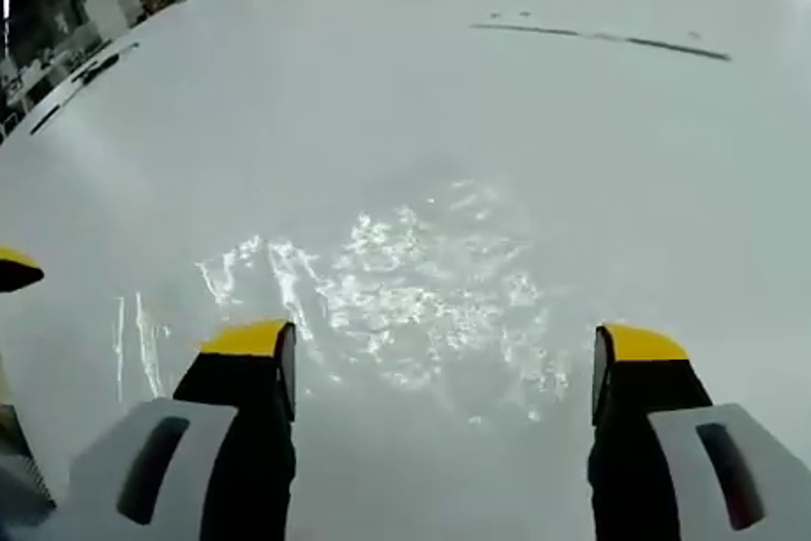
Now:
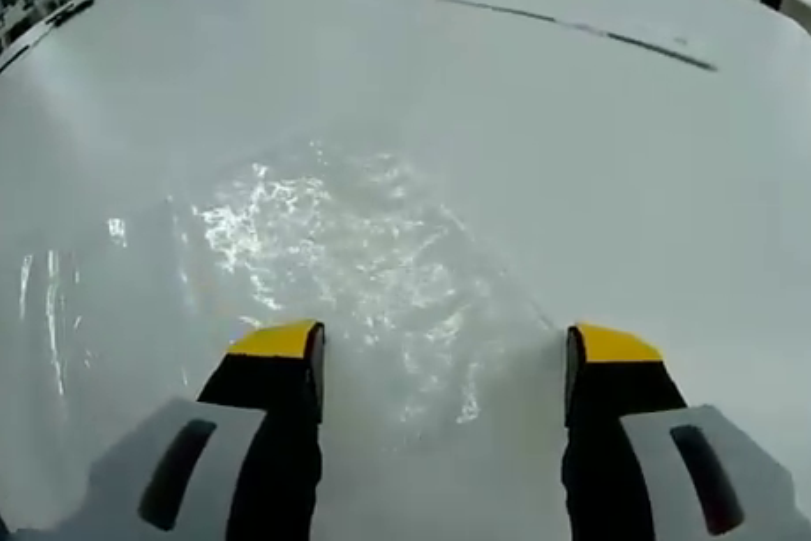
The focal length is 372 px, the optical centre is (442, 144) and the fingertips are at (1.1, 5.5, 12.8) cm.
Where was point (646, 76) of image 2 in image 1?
[668, 75]
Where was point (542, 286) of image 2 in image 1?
[596, 287]
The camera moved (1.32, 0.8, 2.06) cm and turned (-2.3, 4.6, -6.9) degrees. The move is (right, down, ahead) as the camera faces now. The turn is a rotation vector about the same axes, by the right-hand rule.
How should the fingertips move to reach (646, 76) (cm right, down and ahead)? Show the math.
Same point in image 1: (668, 75)
Lens distortion: too large to triangulate
Depth ≈ 28.0 cm
Right of the camera ≈ 17.3 cm
Down from the camera ≈ -5.8 cm
From the fingertips = (right, down, depth) - fingertips = (17.3, -5.8, 28.0) - (1.1, 5.5, 12.8) = (16.2, -11.3, 15.2) cm
Between the fingers? no
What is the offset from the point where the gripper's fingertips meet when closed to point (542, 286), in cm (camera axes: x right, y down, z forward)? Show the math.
Same point in image 1: (596, 287)
Lens distortion: too large to triangulate
Depth ≈ 14.3 cm
Right of the camera ≈ 4.1 cm
Down from the camera ≈ 5.9 cm
From the fingertips = (right, down, depth) - fingertips = (4.1, 5.9, 14.3) - (1.1, 5.5, 12.8) = (3.0, 0.4, 1.5) cm
Between the fingers? no
